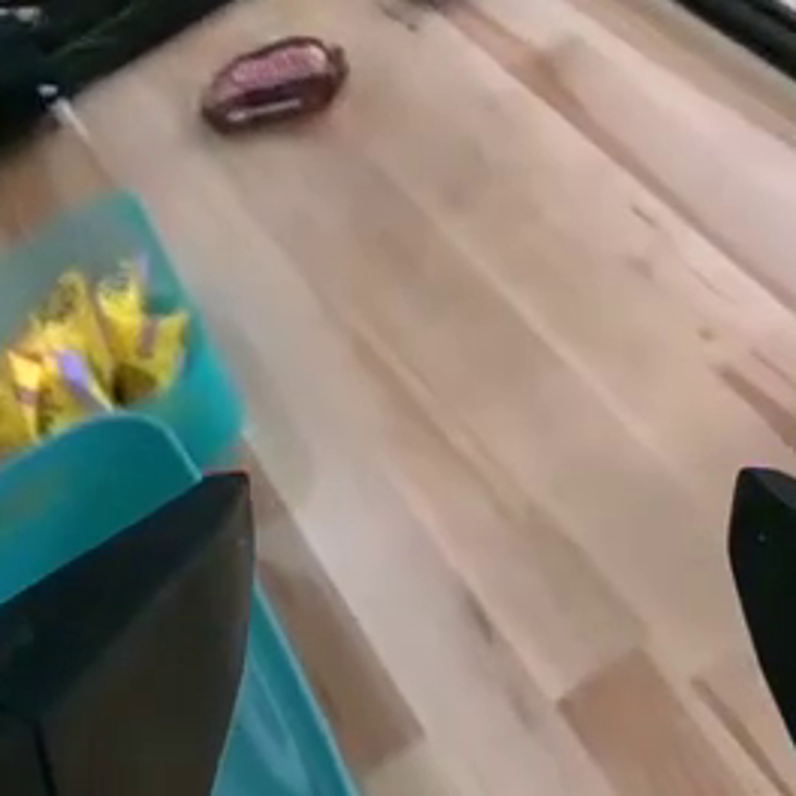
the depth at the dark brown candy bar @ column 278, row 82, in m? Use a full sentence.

The dark brown candy bar @ column 278, row 82 is at a depth of 0.539 metres.

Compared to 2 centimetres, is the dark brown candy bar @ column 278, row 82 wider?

yes

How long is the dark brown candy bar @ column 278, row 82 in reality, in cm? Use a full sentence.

The span of the dark brown candy bar @ column 278, row 82 along its longest direction is 8.6 centimetres.

